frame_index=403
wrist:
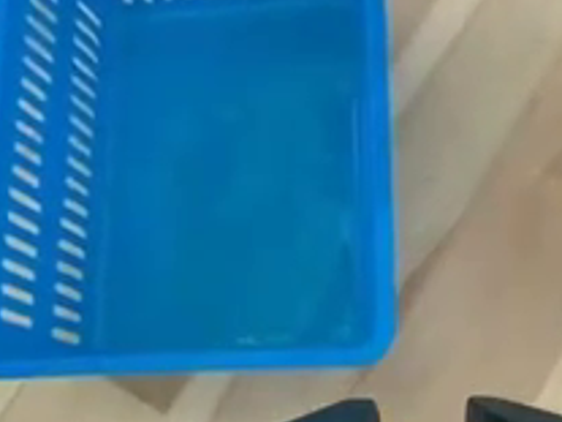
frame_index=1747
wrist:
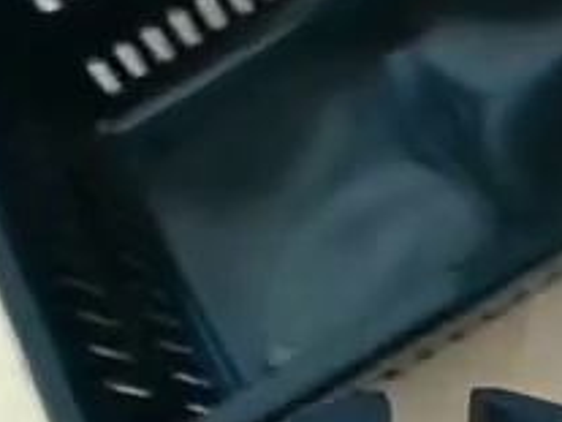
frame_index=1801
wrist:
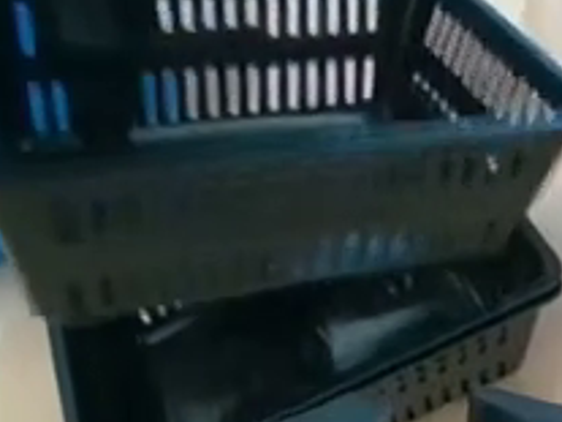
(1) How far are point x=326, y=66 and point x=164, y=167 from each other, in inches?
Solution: about 5.4 inches
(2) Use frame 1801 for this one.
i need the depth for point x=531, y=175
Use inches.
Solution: about 10.4 inches
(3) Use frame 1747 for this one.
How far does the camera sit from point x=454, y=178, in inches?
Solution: about 7.5 inches
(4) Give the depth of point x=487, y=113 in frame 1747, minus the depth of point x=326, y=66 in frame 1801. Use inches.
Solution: -6.1 inches
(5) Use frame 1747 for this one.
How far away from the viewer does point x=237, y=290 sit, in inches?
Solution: about 7.4 inches
